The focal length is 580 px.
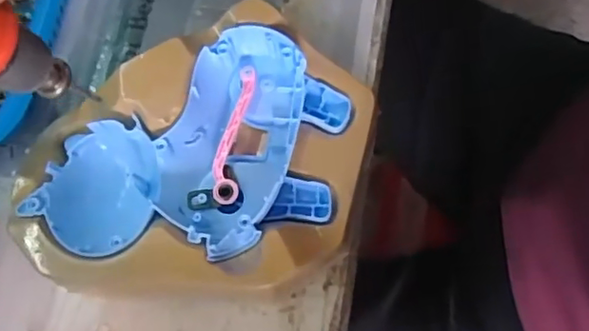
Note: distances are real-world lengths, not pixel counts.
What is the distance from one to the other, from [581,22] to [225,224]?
110.4cm

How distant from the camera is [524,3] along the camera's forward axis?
121.4 centimetres

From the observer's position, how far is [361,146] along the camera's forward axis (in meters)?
0.32

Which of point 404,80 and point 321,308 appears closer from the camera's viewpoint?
point 321,308

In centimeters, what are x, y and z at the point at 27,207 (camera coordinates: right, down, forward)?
(-14.0, 2.2, 29.8)

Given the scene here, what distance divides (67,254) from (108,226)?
28mm

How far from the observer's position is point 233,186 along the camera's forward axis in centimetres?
30.9

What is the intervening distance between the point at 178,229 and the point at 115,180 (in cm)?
5.6

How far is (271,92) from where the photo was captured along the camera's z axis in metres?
0.33

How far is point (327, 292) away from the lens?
1.078 ft

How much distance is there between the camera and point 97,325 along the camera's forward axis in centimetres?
32.5

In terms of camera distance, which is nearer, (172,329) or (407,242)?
(172,329)

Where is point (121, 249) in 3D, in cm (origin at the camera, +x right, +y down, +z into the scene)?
(-8.7, 4.2, 29.0)

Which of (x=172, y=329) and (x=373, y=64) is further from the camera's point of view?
(x=373, y=64)

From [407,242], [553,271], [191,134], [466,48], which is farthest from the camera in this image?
[407,242]

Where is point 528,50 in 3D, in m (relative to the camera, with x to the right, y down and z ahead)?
(0.220, -0.108, 0.554)

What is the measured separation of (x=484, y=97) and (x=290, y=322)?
33.1 centimetres

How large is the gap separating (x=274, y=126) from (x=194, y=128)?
0.149 ft

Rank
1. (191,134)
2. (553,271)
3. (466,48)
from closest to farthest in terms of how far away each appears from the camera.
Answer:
(191,134)
(553,271)
(466,48)

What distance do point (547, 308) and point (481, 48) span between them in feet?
0.92

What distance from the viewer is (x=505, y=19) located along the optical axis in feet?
1.83

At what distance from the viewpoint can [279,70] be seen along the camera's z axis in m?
0.33

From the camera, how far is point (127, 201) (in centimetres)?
31.7
